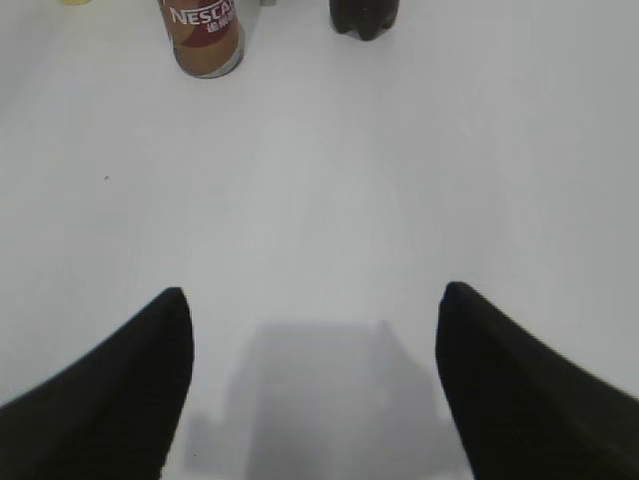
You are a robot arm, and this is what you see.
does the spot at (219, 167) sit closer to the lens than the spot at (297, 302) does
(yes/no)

No.

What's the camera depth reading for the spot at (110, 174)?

0.29 metres.

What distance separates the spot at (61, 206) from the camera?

0.28 metres.

